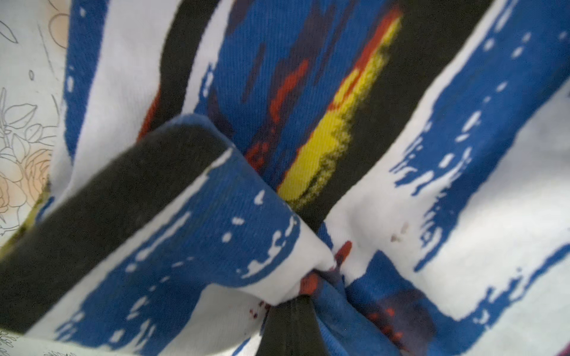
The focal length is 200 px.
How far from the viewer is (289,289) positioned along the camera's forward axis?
0.080 m

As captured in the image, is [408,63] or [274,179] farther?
[274,179]

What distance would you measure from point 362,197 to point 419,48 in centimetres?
5.1

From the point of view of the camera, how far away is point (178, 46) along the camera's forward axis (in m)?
0.071

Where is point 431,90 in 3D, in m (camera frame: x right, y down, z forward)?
(0.045, -0.026, 0.064)

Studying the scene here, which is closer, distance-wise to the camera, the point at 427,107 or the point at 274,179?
the point at 427,107

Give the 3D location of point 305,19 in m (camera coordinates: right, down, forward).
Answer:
(0.005, -0.047, 0.062)

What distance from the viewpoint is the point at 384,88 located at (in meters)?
0.067

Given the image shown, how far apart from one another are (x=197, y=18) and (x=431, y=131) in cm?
8.6

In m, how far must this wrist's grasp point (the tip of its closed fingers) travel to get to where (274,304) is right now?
0.019

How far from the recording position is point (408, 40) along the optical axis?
6.1 cm

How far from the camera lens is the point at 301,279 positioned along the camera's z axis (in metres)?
0.082

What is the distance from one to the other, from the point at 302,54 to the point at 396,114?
37 mm

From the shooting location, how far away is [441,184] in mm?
72

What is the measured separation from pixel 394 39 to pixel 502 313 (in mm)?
102

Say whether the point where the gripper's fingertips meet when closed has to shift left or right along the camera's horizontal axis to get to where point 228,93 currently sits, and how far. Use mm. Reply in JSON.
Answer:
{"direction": "left", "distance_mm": 23}

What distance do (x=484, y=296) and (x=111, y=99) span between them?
0.518ft

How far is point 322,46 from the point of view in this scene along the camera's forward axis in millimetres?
64

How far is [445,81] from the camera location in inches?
2.45

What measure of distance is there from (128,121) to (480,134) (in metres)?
0.125

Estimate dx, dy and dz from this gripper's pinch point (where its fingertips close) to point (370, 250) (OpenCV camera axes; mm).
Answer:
(37, -20, -4)

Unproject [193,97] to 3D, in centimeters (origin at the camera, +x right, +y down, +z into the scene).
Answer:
(-3.6, -2.9, 7.6)

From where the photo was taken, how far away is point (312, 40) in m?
0.064
